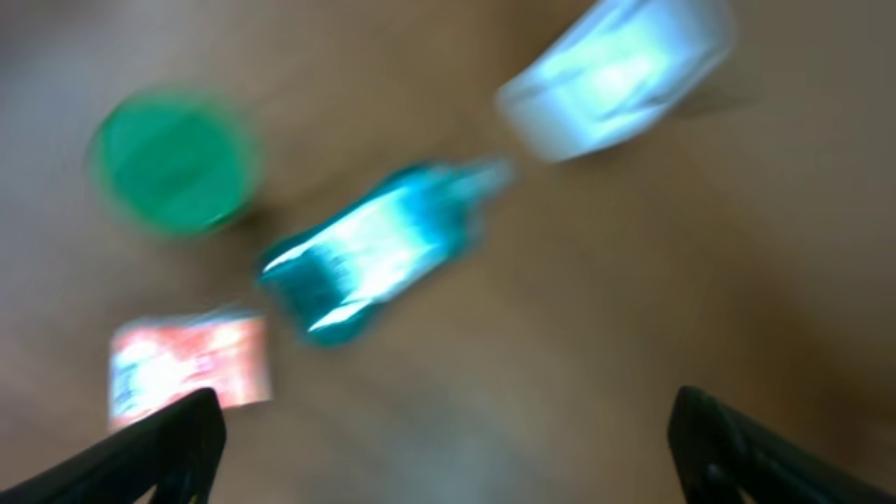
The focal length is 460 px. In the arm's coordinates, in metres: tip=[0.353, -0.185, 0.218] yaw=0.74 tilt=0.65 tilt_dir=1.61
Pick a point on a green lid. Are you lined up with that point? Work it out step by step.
Green lid: at (170, 151)
Where the gripper would land if it went straight down: (293, 308)
Offset right in the picture ≈ -0.066 m
Offset up in the picture ≈ 0.082 m
Picture right, in the arm's axes = (cos(yaw), sin(yaw)) = (cos(0.74), sin(0.74)) = (0.738, 0.674)
Picture up, in the arm's axes = (-sin(yaw), cos(yaw)) = (-0.674, 0.738)
Move = offset right * picture right + offset up * picture up = -0.066 * (0.738, 0.674) + 0.082 * (-0.674, 0.738) = (-0.104, 0.016) m
New position = tip + move = (0.353, -0.185) + (-0.104, 0.016) = (0.249, -0.169) m
Length of the move = sqrt((-0.104)^2 + 0.016^2) = 0.105 m
Lined up (within 0.02 m)? 0.105 >= 0.02, so no
